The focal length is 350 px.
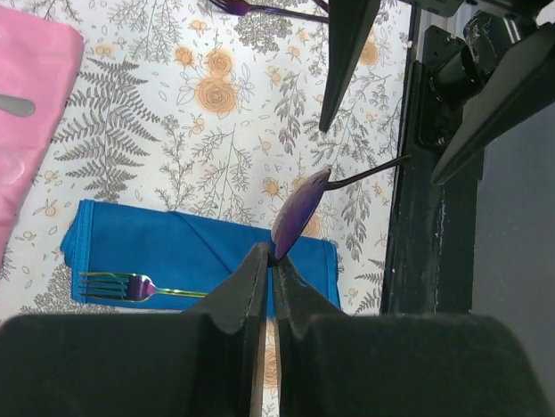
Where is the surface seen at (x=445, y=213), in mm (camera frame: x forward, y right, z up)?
(453, 218, -6)

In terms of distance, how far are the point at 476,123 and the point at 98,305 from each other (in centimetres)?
31.2

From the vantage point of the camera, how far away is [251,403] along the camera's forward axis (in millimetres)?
66

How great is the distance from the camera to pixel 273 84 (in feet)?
1.35

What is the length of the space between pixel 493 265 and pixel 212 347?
51.9 centimetres

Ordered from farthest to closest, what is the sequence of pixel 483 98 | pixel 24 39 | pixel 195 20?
pixel 195 20
pixel 24 39
pixel 483 98

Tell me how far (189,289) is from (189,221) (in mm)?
62

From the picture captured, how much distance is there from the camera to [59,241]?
303mm

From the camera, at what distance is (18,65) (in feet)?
1.04

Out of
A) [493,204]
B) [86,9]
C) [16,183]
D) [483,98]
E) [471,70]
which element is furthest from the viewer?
[493,204]

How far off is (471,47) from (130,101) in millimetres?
381

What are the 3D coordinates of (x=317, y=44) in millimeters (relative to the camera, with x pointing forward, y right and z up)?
(445, 51, 208)

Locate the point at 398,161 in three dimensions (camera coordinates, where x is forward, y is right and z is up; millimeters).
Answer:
(442, 153, 59)

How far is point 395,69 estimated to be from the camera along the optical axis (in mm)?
479

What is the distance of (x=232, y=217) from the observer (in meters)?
0.36

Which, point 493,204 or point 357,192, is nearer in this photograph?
point 357,192

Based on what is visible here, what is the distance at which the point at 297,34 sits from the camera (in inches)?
17.27

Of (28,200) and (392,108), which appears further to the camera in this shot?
(392,108)

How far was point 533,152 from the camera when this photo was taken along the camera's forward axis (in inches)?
21.13

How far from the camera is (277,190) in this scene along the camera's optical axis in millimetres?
383

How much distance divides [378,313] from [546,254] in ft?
0.98

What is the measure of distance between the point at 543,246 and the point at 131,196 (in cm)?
55.3

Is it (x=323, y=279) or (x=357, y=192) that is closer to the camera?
(x=323, y=279)
